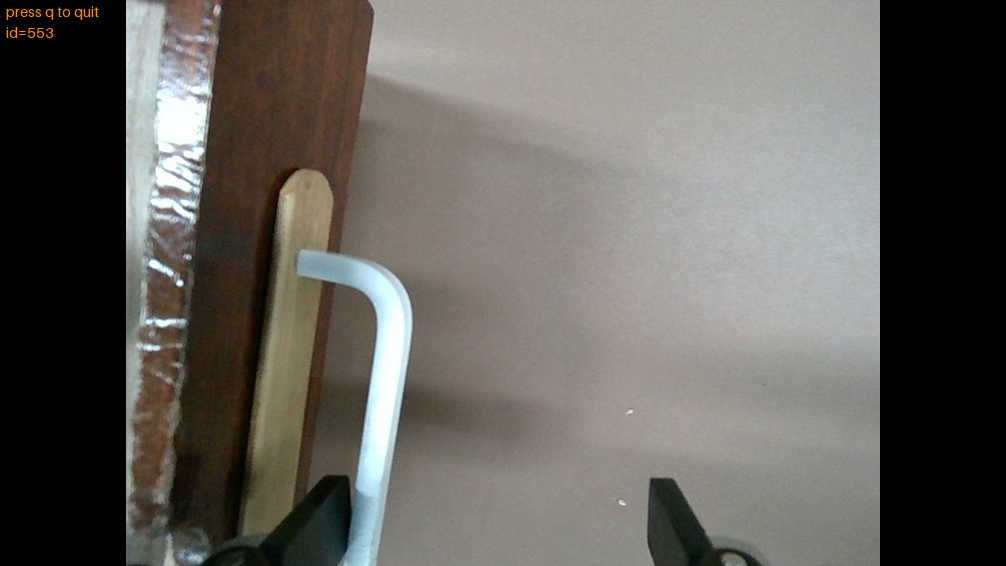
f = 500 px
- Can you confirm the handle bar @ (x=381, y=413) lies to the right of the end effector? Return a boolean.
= false
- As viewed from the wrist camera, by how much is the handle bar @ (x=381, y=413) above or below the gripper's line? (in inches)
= up by 1.5
